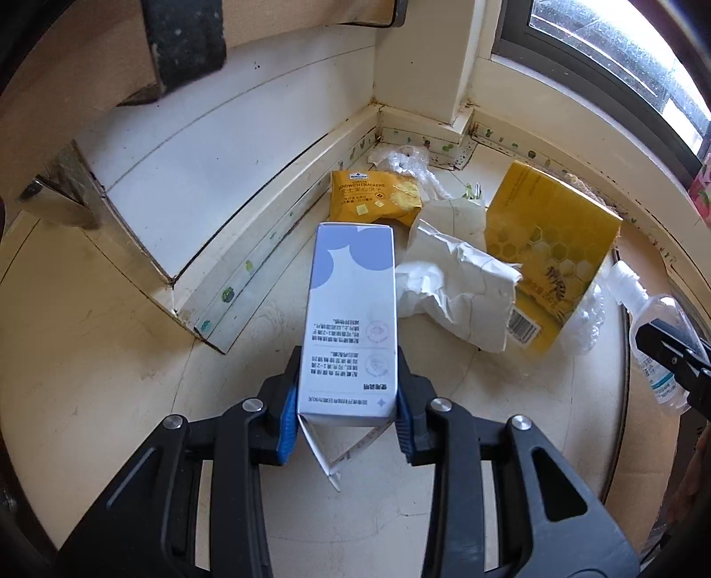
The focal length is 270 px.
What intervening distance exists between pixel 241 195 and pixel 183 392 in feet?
0.440

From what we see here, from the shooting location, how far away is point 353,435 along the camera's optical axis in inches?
5.04

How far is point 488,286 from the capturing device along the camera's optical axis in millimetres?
121

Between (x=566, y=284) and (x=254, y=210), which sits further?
(x=254, y=210)

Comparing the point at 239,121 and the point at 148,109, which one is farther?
the point at 239,121

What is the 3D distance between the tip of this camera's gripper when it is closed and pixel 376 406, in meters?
0.047

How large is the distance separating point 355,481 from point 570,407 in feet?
0.496

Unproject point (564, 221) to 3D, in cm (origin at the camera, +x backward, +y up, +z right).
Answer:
(-12.4, 3.6, 12.8)

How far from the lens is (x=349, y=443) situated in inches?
4.95

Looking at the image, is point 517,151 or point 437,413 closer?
point 437,413

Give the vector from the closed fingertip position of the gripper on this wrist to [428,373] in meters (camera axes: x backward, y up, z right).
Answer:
(-0.016, -0.017, 0.045)

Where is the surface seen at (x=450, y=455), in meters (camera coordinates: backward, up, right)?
(-0.055, -0.043, 0.025)

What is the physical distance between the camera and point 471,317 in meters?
0.129

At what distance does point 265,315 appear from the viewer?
0.538ft

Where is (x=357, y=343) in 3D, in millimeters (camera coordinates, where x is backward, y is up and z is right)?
(-97, -22, 3)

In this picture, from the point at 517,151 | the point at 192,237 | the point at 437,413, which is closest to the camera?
the point at 437,413

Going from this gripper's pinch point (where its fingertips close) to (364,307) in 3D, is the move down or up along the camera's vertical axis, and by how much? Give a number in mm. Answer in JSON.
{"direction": "up", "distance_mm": 25}

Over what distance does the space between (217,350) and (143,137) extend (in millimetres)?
129

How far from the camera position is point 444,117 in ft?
0.809

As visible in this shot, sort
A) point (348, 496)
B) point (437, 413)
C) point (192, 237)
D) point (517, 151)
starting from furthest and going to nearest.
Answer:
point (517, 151), point (192, 237), point (348, 496), point (437, 413)

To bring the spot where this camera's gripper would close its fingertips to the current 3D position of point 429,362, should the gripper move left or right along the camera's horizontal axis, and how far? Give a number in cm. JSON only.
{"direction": "right", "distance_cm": 4.6}

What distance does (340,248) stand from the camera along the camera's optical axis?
0.117m

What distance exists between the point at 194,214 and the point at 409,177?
0.531 feet

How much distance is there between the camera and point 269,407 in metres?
0.076

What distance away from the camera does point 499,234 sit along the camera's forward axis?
154mm

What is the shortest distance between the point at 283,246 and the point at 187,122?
0.109 m

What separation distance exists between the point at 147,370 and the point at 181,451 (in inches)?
4.90
